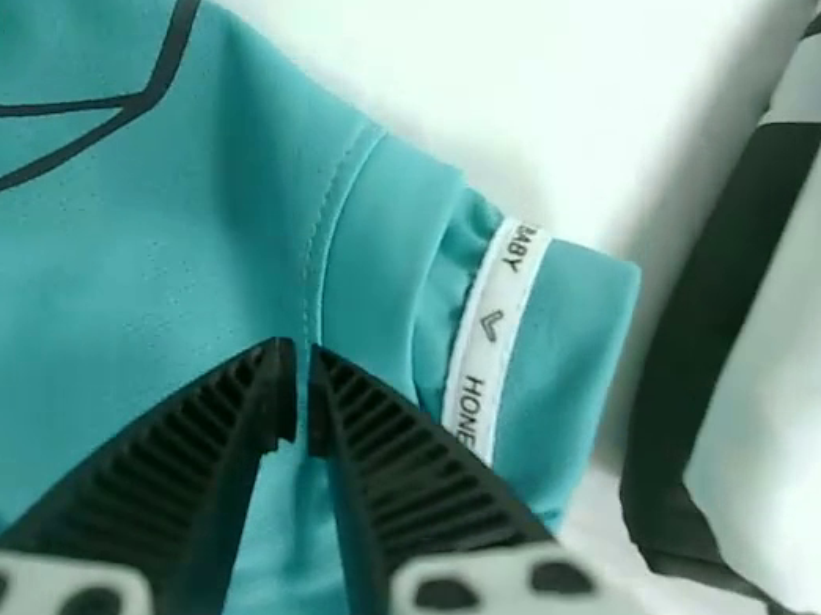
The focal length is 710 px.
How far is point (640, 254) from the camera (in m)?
0.17
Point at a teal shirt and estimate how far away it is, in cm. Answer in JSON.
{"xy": [85, 191], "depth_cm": 14.9}
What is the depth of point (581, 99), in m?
0.16
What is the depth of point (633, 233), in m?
0.17
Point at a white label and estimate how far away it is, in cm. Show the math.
Position in the image: (504, 280)
Edges: (459, 330), (512, 344)
Size in the image = sqrt((512 - 459)^2 + (344 - 330)^2) = 55 px
Physical size ≈ 1.1 cm
Depth = focal length * physical size / size in the image = 710 * 1.1 / 55 = 14.2 cm
